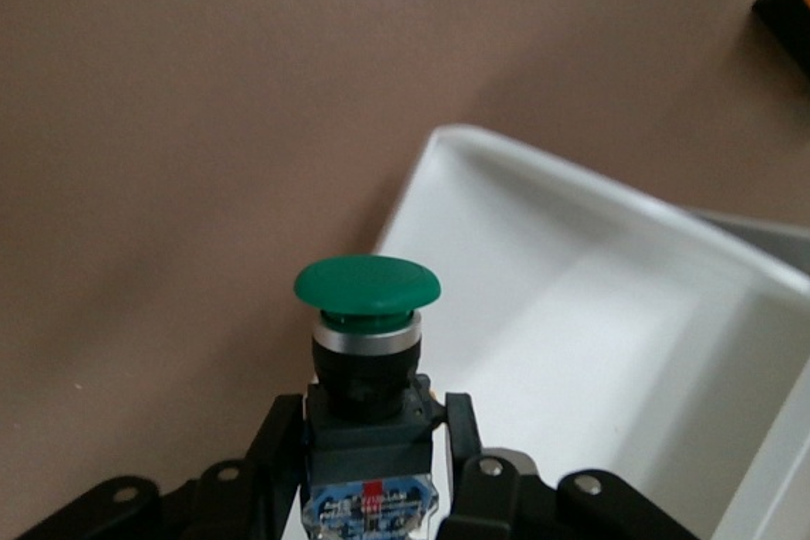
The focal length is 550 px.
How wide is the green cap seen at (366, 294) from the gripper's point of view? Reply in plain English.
Close to 3.6 centimetres.
